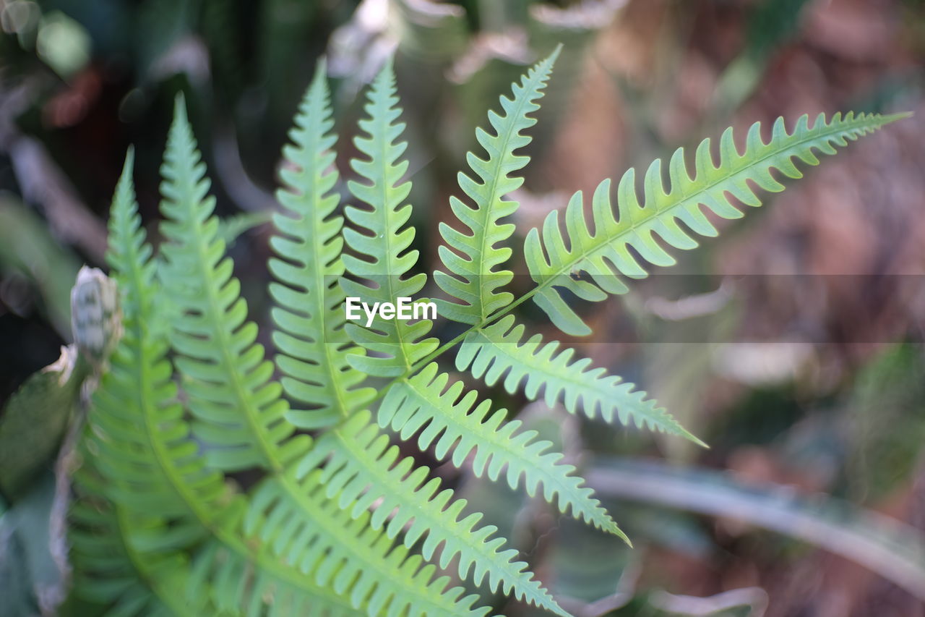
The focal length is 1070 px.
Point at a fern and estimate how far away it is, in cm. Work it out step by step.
Pixel: (329, 350)
Endpoints: (318, 69), (429, 558)
Apparent size = √((429 − 318)² + (558 − 69)²) = 501 px
True size ≈ 15.6 cm
Distance = focal length × true size ÷ apparent size = 1070 × 15.6 ÷ 501 = 33.3 cm
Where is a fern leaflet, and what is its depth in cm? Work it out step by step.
Pixel: (670, 210)
Endpoints: (535, 280), (904, 116)
Apparent size = √((904 − 535)² + (280 − 116)²) = 404 px
True size ≈ 11.4 cm
Distance = focal length × true size ÷ apparent size = 1070 × 11.4 ÷ 404 = 30.2 cm
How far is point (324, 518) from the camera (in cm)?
34.7
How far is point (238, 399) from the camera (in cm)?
35.5
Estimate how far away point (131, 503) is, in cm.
36.2
